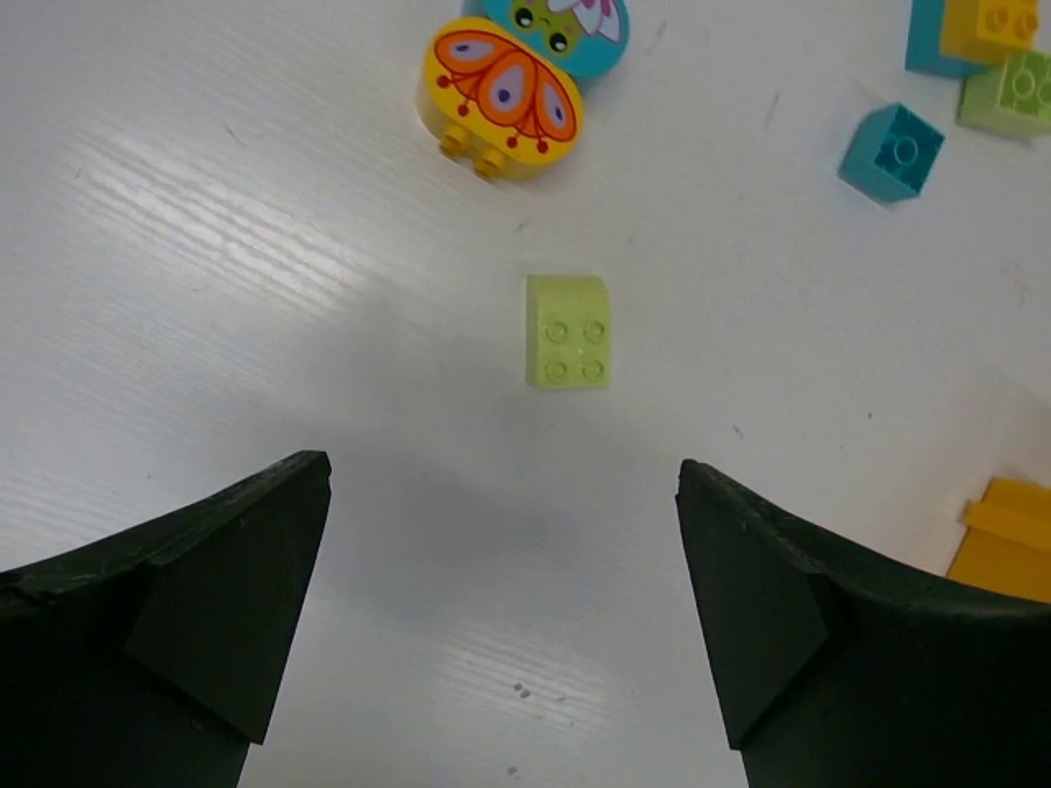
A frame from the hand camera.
To put the small teal brick near (895,146) on the opposite side of the pale green brick near (567,307) in the camera's view, should it be moved right or left?
=> left
Suppose the gripper picks items starting from the bottom of the frame and working up. Which of the pale green brick near (567,307) or the small teal brick near (895,146) does it pick first?
=> the pale green brick
If a robot wrongly reported which side of the pale green brick near (567,307) the small teal brick near (895,146) is on, what did it report, left or right?
=> left
